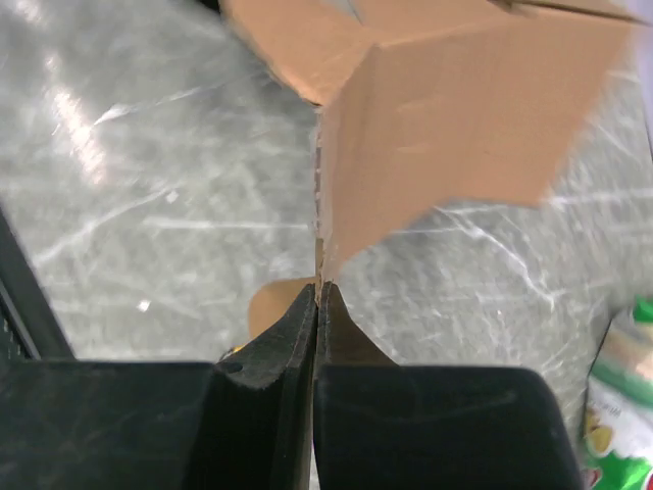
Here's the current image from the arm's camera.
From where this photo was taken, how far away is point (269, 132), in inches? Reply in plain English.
The range from the camera to point (269, 132) is 15.4 in.
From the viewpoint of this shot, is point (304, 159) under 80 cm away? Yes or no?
Yes.
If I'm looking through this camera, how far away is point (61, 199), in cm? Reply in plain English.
The estimated depth of point (61, 199) from the camera is 35.3 cm.
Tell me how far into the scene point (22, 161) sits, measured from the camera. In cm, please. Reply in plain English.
Relative to the camera, point (22, 161) sits at a depth of 34.3 cm.
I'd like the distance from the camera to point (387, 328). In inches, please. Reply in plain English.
Point (387, 328) appears at a camera distance of 17.6 in.
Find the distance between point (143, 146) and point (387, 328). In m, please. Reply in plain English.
The estimated distance from point (387, 328) to point (143, 146) is 0.308 m.
